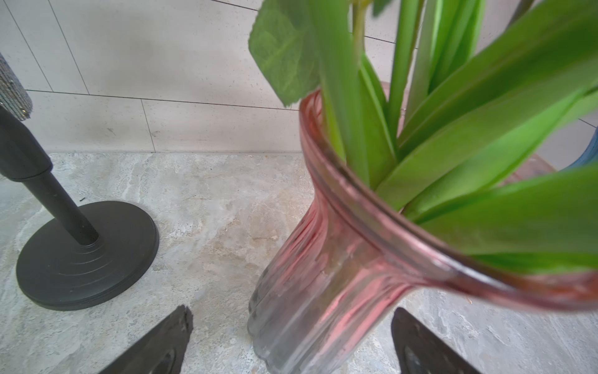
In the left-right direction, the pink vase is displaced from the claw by 1.1 centimetres right.
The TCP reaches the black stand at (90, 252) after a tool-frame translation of 20.2 centimetres left, 5.5 centimetres down and 10.0 centimetres forward.
